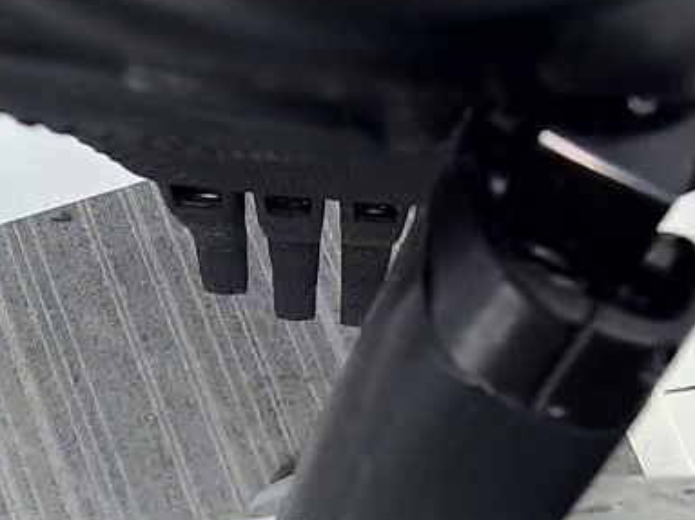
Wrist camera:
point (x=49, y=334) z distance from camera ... 67.6 cm
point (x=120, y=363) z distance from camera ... 66.8 cm
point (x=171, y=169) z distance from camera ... 8.4 cm
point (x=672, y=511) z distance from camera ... 9.1 cm
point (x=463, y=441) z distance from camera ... 6.6 cm
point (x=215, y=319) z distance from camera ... 67.9 cm
